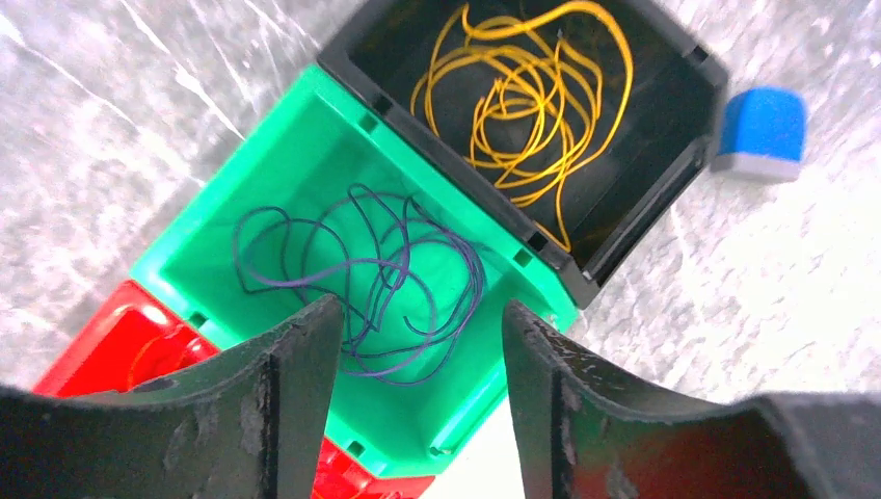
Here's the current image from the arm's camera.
What is the current distance between the fingertips and the blue eraser at (766, 113)? 0.248 meters.
Should you shift left or right to be lined up with the black bin at (619, 192)? Right.
how far do I still have to push forward to be even with the black bin at (619, 192) 0.113 meters.
